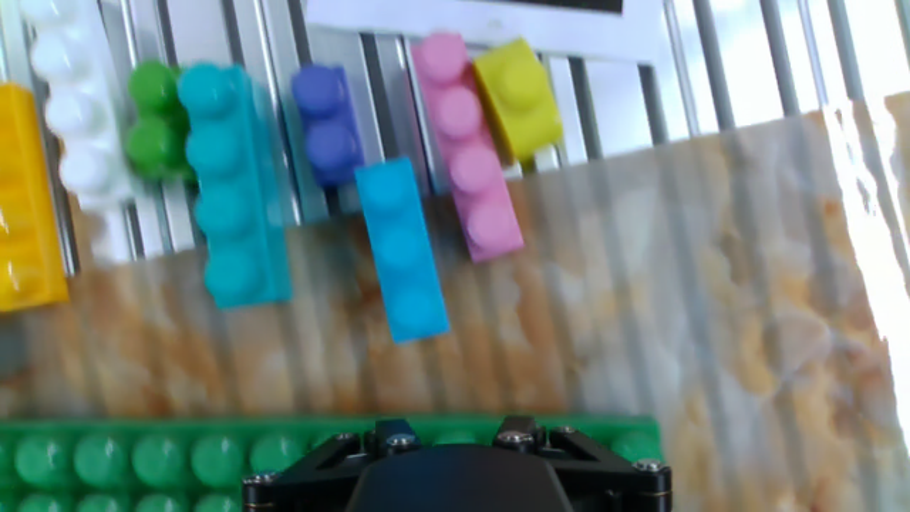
Question: Would pulling the long pink brick at (491, 226) toward the purple block at (320, 83) mean dragging it to the left in the image?
Answer: yes

Question: Counting the purple block at (320, 83) and the yellow brick at (522, 113), how many lie further left in the image than the yellow brick at (522, 113): one or none?
Answer: one

